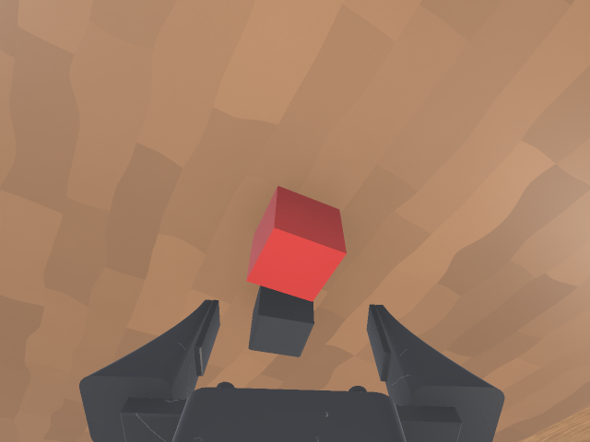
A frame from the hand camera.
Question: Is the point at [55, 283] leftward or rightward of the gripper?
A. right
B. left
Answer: B.

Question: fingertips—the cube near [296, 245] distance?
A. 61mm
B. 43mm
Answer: B.

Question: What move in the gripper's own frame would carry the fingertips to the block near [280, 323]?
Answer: Left: 5mm, down: 2mm, back: 3mm

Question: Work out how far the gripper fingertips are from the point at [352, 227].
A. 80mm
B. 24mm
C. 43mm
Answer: C.

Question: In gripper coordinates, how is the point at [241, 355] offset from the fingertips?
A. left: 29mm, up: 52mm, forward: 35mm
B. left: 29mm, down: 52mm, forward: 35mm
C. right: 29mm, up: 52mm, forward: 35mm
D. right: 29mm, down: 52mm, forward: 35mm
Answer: B.

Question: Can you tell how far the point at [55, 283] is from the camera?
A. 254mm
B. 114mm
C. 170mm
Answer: C.

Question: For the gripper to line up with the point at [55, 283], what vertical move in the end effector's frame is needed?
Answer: Up: 3mm

